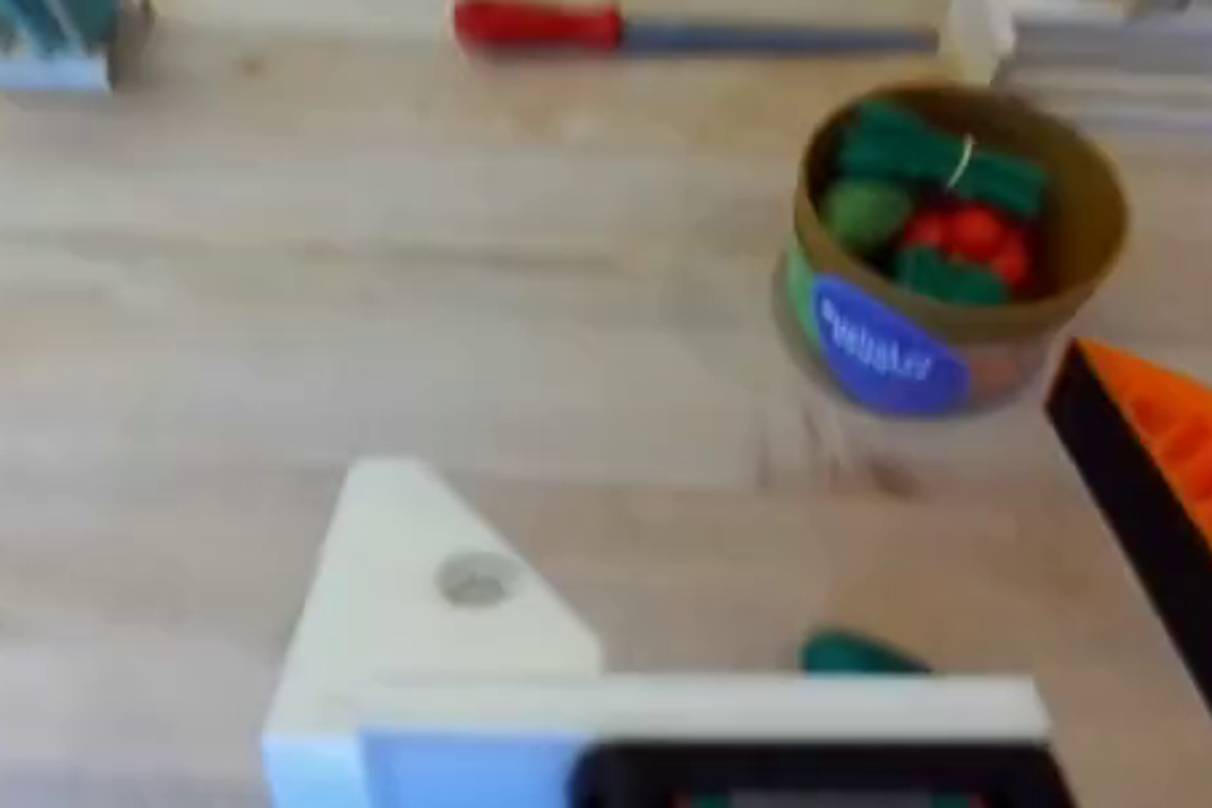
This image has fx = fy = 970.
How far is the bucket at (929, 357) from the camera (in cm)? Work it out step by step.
Physical size ≈ 15.4 cm
Edges: (835, 380), (1031, 105)
Apparent size = √((1031 - 835)² + (380 - 105)²) = 338 px
Depth = focal length × physical size / apparent size = 970 × 15.4 / 338 = 44.2 cm
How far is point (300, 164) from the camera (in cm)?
56.3
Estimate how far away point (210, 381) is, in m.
0.47
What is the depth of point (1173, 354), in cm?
48.2
